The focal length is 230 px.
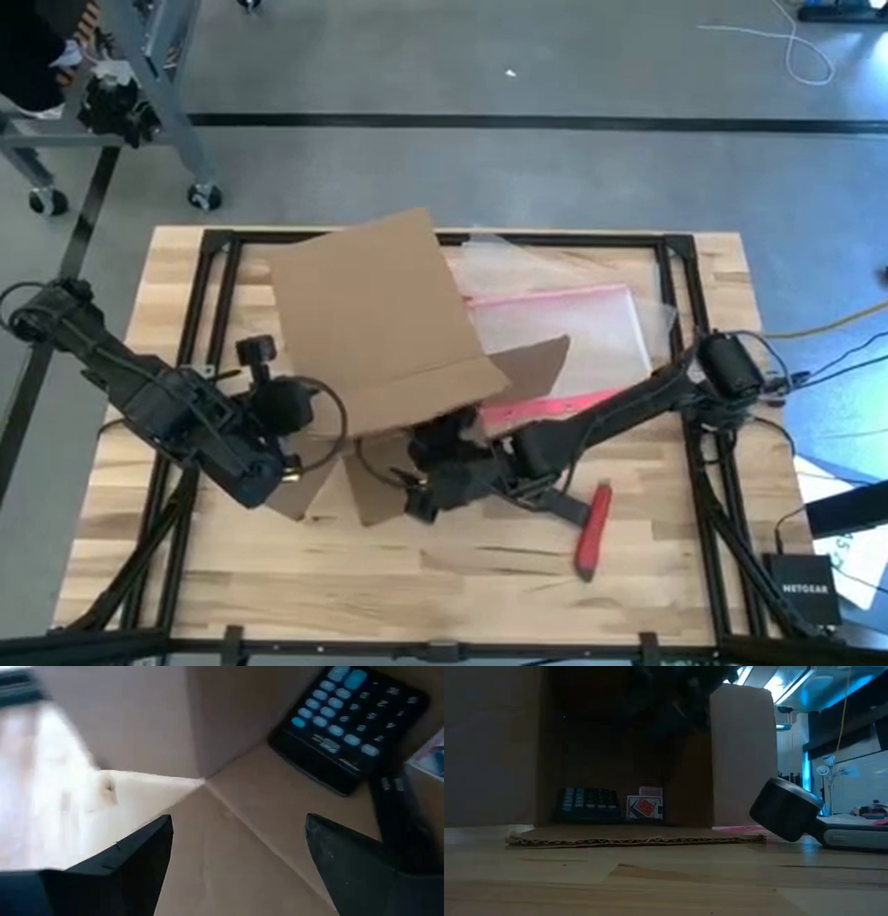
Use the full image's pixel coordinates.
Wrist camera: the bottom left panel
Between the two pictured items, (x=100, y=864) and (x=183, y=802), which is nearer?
(x=100, y=864)

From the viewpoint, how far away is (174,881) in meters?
0.210

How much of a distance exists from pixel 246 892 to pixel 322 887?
0.240 ft

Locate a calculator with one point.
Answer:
(346,724)

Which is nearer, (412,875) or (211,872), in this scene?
(412,875)

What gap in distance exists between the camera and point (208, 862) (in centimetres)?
22.1

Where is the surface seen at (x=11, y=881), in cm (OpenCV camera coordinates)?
(-3.2, 1.4, 3.4)

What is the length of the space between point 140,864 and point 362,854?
2.77 inches

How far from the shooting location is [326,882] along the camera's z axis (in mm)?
92

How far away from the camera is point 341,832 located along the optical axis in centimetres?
8.7

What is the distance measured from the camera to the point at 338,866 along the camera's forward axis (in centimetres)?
8.3

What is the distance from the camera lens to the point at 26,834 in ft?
0.740

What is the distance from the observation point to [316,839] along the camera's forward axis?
9.8 cm

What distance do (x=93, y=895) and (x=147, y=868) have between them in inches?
1.13

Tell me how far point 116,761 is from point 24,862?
13.2 cm

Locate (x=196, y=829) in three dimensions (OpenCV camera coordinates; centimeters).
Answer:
(-2.8, 4.1, 24.0)

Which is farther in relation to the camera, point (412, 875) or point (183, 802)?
point (183, 802)

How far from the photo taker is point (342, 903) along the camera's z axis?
0.267 feet
